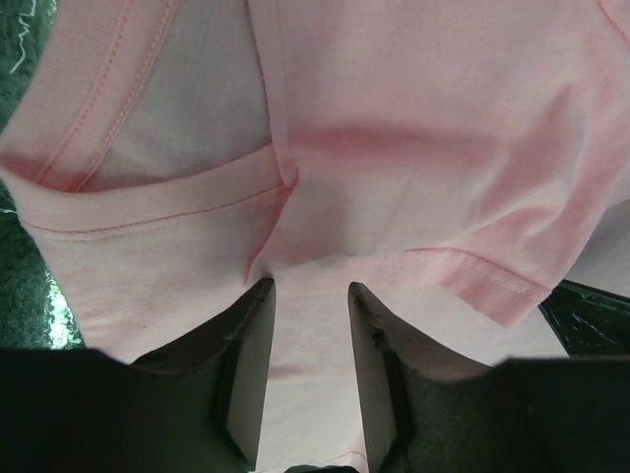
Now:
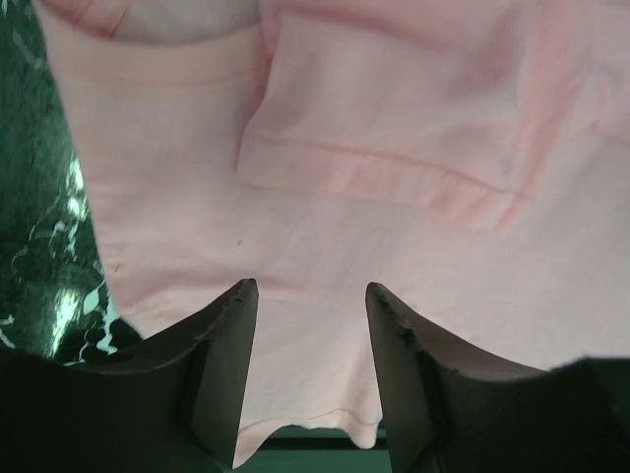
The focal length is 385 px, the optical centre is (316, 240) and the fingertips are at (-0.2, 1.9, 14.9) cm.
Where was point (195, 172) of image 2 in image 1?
[200, 292]
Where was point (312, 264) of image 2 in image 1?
[327, 350]
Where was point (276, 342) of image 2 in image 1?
[290, 412]
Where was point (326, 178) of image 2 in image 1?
[343, 279]
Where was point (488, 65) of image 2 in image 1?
[533, 160]
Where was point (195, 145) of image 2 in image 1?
[199, 268]
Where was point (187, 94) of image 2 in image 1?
[188, 222]
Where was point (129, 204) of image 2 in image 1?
[127, 330]
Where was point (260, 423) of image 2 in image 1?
[275, 468]
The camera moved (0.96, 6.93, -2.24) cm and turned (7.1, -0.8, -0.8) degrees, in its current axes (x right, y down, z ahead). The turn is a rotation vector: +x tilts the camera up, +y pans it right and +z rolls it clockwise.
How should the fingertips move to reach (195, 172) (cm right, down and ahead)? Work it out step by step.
In image 1: (200, 292)
Lens distortion: small
With the camera's turn undone = (200, 292) rotated by (-7.1, 0.8, 0.8) degrees = (202, 340)
Disparity in y = 340 − 172 = 168 px
Pixels from centre = 340 − 240 = 100 px
Depth = (focal length × move down − pixels from centre × move ahead) / disparity = (385 × 6.93 − 100 × (-2.24)) / 168 = (2668.05 − (-224)) / 168 = 2892.05 / 168 = 17.2 cm
Right of the camera = (x − centre x) × depth / focal length = (195 − 316) × 17.2 / 385 = -5.4 cm
Down from the camera = (y − centre y) × depth / focal length = (172 − 240) × 17.2 / 385 = -3.0 cm
Offset = (right, down, depth) − fingertips = (-5.4, -3.0, 17.2) − (-0.2, 1.9, 14.9) = (-5.2, -4.9, 2.3) cm
If I closed now, would that point be between the fingertips? no
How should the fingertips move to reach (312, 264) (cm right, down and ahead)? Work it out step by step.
In image 1: (327, 350)
Lens distortion: small
With the camera's turn undone = (327, 350) rotated by (-7.1, 0.8, 0.8) degrees = (331, 404)
Disparity in y = 404 − 264 = 140 px
Pixels from centre = 404 − 240 = 164 px
Depth = (focal length × move down − pixels from centre × move ahead) / disparity = (385 × 6.93 − 164 × (-2.24)) / 140 = (2668.05 − (-367.36)) / 140 = 3035.41 / 140 = 21.7 cm
Right of the camera = (x − centre x) × depth / focal length = (312 − 316) × 21.7 / 385 = -0.2 cm
Down from the camera = (y − centre y) × depth / focal length = (264 − 240) × 21.7 / 385 = 1.4 cm
Offset = (right, down, depth) − fingertips = (-0.2, 1.4, 21.7) − (-0.2, 1.9, 14.9) = (0.0, -0.5, 6.8) cm
If I closed now, would that point be between the fingertips? no
